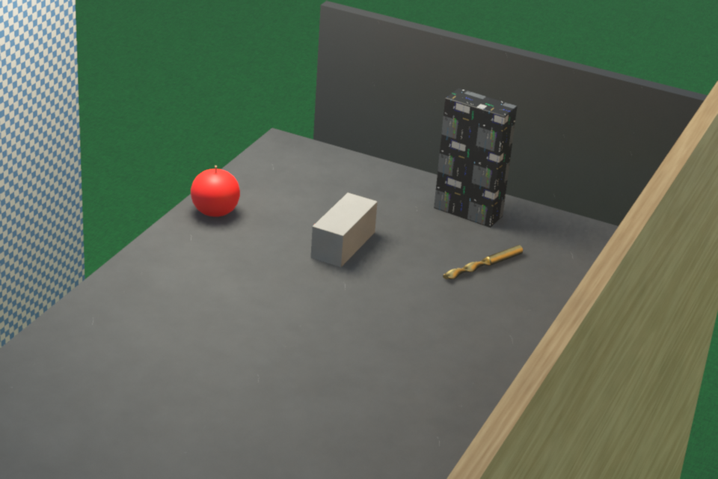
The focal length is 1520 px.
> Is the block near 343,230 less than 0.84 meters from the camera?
No.
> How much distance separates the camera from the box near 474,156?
About 2.00 meters.
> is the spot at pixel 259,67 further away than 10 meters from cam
No.
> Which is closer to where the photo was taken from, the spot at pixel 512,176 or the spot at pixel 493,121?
The spot at pixel 493,121.
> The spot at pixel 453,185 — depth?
About 2.04 meters.
